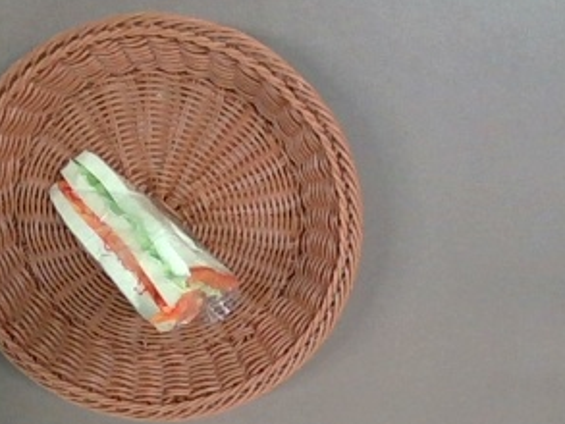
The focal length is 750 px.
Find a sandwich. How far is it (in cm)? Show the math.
Location: (141, 241)
Opposite edges: (109, 280), (166, 217)
Apparent span = √((166 - 109)² + (280 - 217)²) = 85 px
Physical span ≈ 5.6 cm
Distance from the camera = focal length · physical span / apparent span = 750 · 5.6 / 85 = 49.4 cm
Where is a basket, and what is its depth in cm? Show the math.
Location: (10, 116)
Opposite edges: (154, 14), (154, 419)
Apparent span = 419 - 14 = 405 px
Physical span ≈ 29.2 cm
Distance from the camera = focal length · physical span / apparent span = 750 · 29.2 / 405 = 54.1 cm
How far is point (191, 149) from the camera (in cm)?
54.8
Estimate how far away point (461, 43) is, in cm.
54.0
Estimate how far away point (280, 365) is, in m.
0.558
